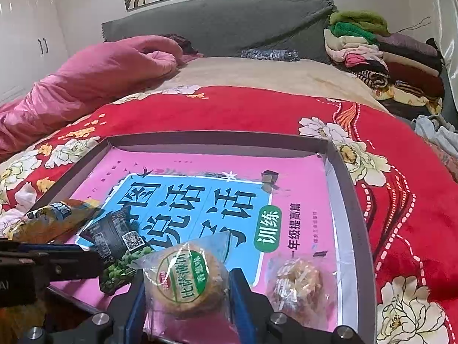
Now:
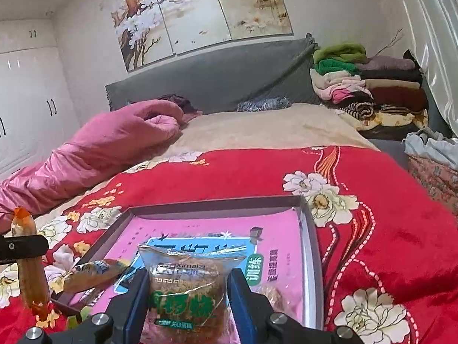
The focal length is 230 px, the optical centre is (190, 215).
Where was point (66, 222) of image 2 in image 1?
[36, 156]
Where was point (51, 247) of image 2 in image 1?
[14, 186]
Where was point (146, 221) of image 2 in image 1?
[126, 154]
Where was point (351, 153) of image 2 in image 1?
[371, 113]
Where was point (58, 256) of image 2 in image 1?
[20, 197]
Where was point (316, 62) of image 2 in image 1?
[332, 23]
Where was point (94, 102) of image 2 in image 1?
[88, 43]
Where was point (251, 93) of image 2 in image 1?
[258, 42]
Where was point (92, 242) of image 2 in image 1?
[56, 178]
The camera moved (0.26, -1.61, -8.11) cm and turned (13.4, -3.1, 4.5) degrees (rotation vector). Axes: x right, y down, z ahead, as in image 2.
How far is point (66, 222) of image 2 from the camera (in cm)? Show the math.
In image 1: (36, 156)
Lens distortion: too large to triangulate
Depth by eye ~ 46.6 cm
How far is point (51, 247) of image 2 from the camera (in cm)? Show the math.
In image 1: (14, 186)
Lens distortion: too large to triangulate
Depth by eye ~ 38.7 cm
